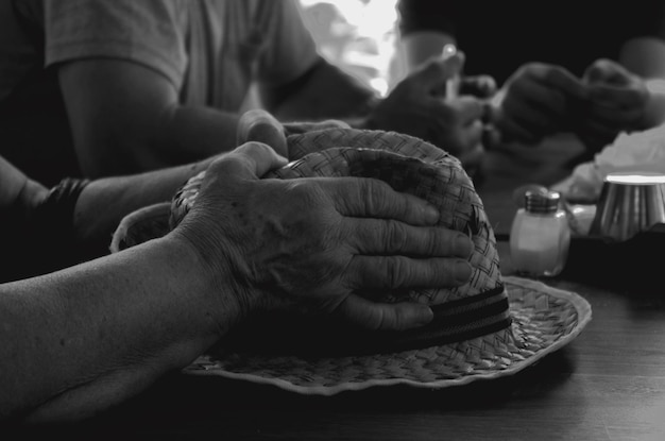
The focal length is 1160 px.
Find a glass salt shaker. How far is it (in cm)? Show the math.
Location: (540, 235)
Edges: (536, 276), (544, 191)
Size in pixels = sqrt((544 - 536)^2 + (276 - 191)^2) = 85 px
Physical size ≈ 7.0 cm
Depth = focal length * physical size / size in pixels = 1160 * 7.0 / 85 = 95.5 cm
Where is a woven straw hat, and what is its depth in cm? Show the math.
Location: (388, 358)
Edges: (112, 248), (587, 316)
Size in pixels = sqrt((587 - 112)^2 + (316 - 248)^2) = 480 px
Physical size ≈ 30.4 cm
Depth = focal length * physical size / size in pixels = 1160 * 30.4 / 480 = 73.5 cm
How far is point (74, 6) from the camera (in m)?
1.253
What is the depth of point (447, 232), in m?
0.735
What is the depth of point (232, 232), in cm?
69.9
